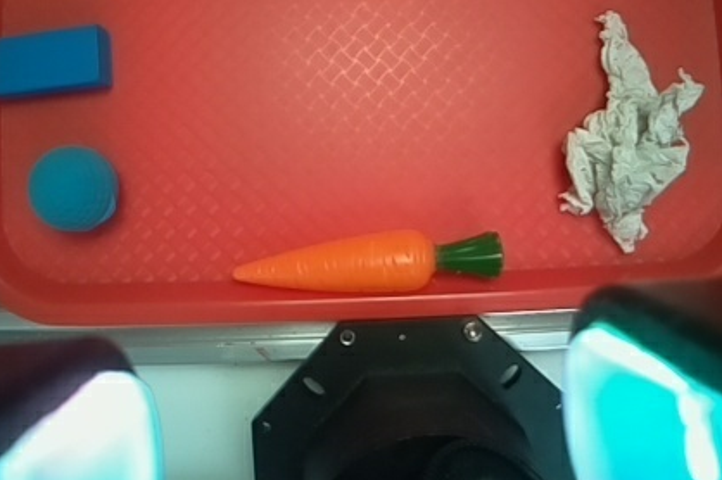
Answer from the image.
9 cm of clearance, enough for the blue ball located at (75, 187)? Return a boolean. True
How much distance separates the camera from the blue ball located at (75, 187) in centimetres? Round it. Approx. 26 cm
